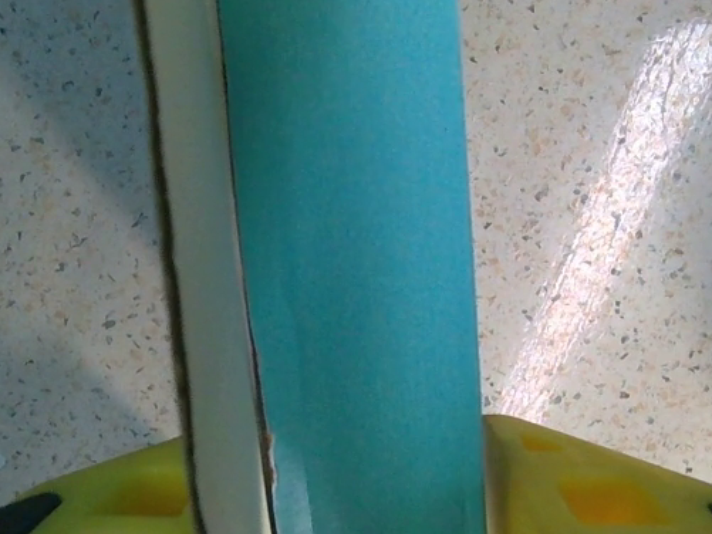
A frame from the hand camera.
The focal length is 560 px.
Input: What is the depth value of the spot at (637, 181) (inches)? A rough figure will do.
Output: 7 inches
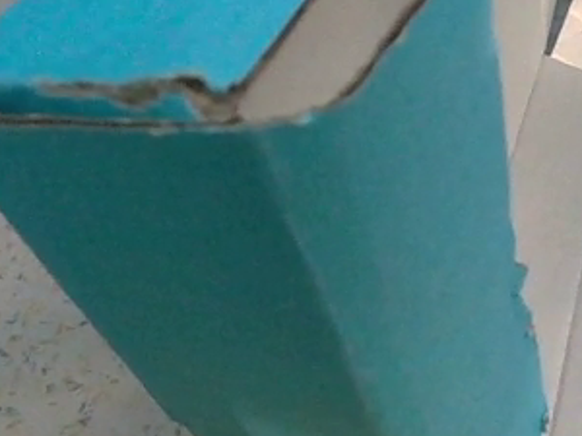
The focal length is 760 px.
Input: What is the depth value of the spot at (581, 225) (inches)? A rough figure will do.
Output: 9 inches
